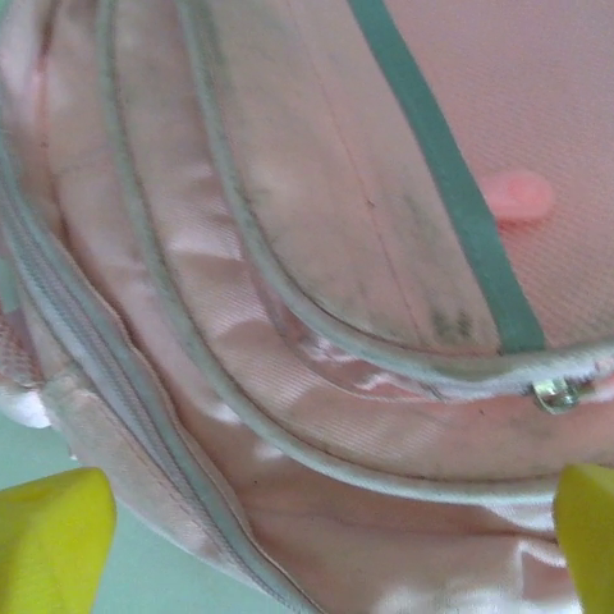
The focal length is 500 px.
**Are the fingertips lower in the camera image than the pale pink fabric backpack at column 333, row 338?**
yes

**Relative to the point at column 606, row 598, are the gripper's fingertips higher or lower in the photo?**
higher

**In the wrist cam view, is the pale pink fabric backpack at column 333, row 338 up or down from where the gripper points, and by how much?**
up: 1.6 centimeters

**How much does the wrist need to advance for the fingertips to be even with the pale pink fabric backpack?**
2.9 centimeters

